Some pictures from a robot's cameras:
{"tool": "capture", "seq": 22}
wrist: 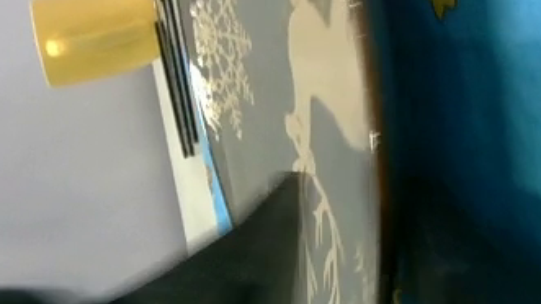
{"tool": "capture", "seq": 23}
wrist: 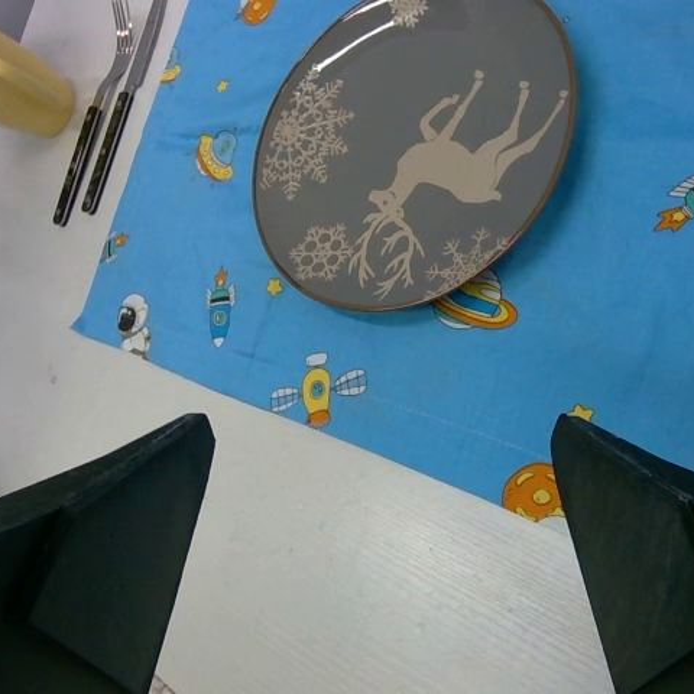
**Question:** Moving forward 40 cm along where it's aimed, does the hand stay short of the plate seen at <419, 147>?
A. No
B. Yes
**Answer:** A.

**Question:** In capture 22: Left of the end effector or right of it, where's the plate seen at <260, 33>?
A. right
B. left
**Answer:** B.

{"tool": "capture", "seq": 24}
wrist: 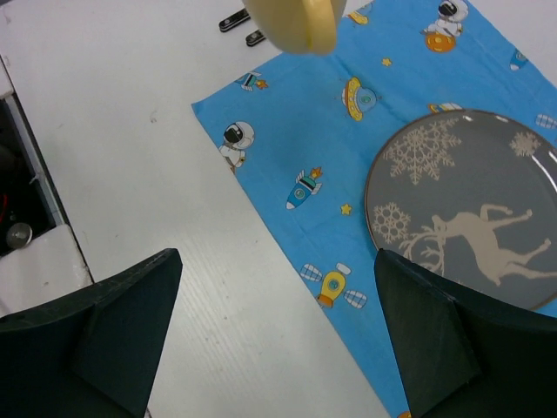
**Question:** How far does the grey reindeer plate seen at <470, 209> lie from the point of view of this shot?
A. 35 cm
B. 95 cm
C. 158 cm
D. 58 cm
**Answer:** A.

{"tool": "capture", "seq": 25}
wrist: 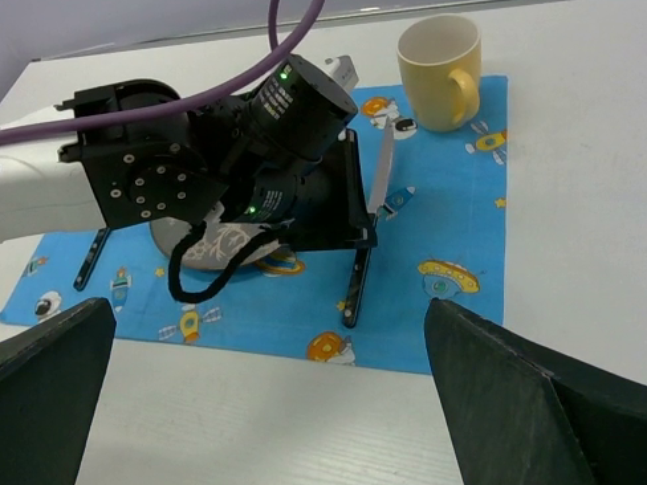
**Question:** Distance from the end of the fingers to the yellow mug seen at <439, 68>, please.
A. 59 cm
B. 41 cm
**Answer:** B.

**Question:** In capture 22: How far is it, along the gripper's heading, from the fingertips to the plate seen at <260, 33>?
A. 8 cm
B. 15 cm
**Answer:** A.

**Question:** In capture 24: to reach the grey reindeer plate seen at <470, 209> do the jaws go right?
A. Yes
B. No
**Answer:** A.

